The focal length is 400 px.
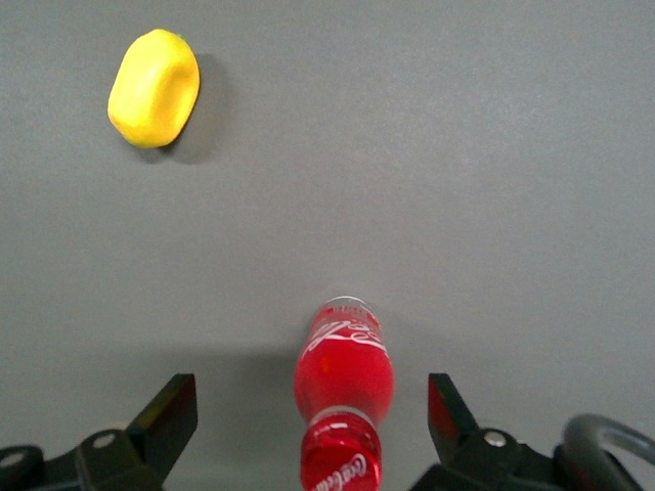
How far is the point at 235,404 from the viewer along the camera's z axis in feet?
1.010

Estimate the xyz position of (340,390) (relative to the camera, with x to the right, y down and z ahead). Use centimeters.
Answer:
(0.3, 5.6, 15.4)

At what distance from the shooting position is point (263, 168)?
0.981 ft

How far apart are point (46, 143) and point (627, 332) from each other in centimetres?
47.2

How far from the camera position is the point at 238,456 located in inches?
12.19

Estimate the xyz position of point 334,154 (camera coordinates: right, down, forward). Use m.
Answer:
(0.002, -0.069, 0.298)

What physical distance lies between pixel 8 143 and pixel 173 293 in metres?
0.170

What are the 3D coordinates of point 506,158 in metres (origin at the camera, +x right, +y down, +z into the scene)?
(0.131, -0.067, 0.297)

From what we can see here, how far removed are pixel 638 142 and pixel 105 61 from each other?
408 millimetres

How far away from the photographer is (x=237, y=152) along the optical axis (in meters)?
0.299

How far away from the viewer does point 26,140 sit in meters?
0.300

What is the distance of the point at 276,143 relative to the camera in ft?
0.977

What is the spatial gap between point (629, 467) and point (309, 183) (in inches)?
13.18

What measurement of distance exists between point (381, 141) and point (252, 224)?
0.116m

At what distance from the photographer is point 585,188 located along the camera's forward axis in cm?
29.7

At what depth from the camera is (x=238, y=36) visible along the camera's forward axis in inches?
11.58

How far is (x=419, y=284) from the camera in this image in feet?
0.991

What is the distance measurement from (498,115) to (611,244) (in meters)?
0.132
